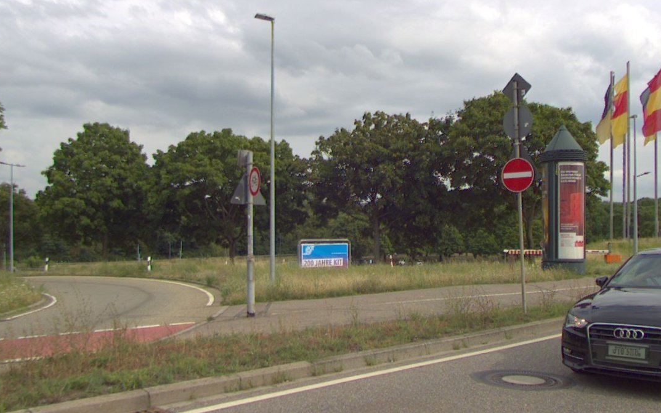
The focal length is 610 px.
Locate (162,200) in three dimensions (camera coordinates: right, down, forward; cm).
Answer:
(-1359, -42, 4893)

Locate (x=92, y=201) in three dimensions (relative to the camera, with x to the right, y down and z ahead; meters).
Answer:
(-21.26, -0.39, 53.74)

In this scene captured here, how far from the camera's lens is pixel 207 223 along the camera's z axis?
51.9 m

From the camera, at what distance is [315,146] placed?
48020 millimetres

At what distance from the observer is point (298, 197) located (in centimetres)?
5143

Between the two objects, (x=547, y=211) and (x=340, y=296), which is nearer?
(x=340, y=296)

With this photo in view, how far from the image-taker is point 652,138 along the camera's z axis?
2894 inches

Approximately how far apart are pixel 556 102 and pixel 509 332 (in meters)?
40.5

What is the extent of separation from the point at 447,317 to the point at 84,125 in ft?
166

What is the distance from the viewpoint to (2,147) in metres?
28.6

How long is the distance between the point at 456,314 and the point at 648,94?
242 ft

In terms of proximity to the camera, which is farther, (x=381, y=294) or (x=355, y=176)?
(x=355, y=176)

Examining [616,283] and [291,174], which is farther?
[291,174]

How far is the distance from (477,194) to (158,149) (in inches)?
1044

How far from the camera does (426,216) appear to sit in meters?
46.1

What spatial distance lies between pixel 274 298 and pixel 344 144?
107 ft

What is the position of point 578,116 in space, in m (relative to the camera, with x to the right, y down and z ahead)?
(17.76, -6.17, 44.80)

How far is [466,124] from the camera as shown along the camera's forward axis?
144ft

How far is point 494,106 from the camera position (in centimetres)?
4517

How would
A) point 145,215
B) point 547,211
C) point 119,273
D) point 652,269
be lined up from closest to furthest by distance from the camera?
point 652,269
point 547,211
point 119,273
point 145,215

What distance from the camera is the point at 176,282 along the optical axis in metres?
26.6

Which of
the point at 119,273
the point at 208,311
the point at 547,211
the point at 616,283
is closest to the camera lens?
the point at 616,283

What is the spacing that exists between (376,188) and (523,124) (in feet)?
42.3
